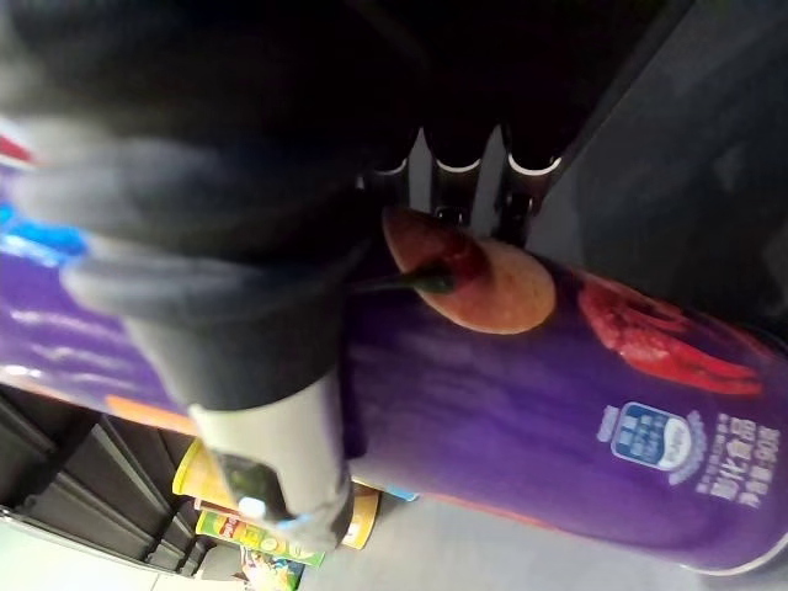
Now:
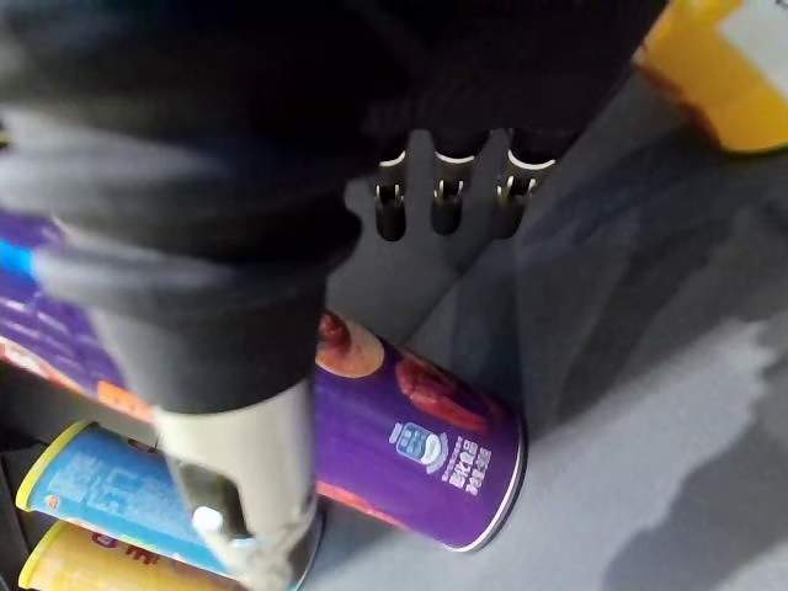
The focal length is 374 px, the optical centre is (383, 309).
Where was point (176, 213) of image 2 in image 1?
on the gripper
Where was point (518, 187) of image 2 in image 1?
on the gripper
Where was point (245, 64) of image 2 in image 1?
on the gripper
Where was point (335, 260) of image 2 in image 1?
on the gripper
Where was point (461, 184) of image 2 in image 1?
on the gripper
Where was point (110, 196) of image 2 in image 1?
on the gripper
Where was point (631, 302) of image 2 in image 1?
out of view
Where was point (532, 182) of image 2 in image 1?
on the gripper
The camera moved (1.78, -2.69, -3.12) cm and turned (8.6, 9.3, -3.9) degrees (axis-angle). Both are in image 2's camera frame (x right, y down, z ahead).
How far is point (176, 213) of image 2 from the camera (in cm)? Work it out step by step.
In image 1: it moves with the camera, so can't triangulate
Estimated depth ~ 4.6 cm
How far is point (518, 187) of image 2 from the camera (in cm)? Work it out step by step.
In image 1: it moves with the camera, so can't triangulate
Estimated depth ~ 13.1 cm
